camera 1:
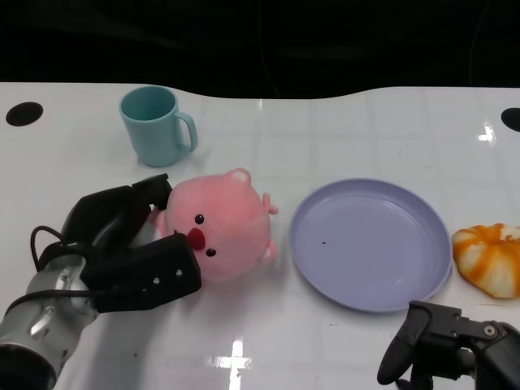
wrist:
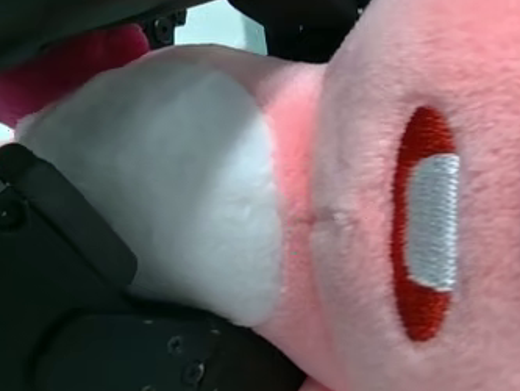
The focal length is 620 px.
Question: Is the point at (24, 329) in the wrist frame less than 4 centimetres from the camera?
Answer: no

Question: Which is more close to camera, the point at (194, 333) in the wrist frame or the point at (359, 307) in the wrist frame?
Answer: It's the point at (359, 307) in the wrist frame.

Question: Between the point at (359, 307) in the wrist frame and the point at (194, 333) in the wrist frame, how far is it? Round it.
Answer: I get 3 centimetres.

